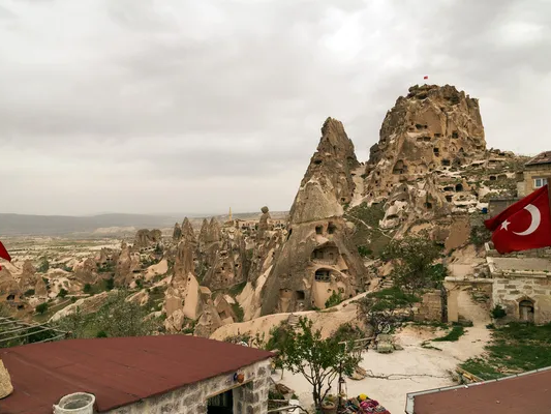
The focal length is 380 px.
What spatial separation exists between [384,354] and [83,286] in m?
53.6

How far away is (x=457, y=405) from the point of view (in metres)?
6.89

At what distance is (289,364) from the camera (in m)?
11.1

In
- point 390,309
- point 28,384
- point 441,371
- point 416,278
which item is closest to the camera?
point 28,384

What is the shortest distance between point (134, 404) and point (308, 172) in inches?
2722

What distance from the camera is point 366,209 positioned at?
5845 centimetres

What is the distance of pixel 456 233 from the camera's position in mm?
35277

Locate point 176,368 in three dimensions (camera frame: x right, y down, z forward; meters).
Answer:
(-1.83, 2.99, 6.94)

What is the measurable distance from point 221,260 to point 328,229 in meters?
20.6

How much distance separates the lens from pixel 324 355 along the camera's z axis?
10.4m

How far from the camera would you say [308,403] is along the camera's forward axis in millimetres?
12520

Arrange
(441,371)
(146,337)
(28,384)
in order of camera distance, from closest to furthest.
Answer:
(28,384), (146,337), (441,371)

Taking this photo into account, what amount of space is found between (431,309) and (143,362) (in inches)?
687

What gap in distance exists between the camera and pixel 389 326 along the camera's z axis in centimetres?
2006

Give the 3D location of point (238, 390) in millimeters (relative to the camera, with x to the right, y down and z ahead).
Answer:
(-768, 3772, 7778)

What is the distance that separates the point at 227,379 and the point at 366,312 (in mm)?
16386

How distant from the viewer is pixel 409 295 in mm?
24765

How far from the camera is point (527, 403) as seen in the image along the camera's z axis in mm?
6460

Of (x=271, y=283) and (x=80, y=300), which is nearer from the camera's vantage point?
(x=271, y=283)

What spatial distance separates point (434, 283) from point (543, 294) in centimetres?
957

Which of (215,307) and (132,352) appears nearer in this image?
(132,352)

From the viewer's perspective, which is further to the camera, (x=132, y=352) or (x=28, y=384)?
(x=132, y=352)

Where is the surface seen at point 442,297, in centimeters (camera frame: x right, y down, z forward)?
(896, 485, 2066)
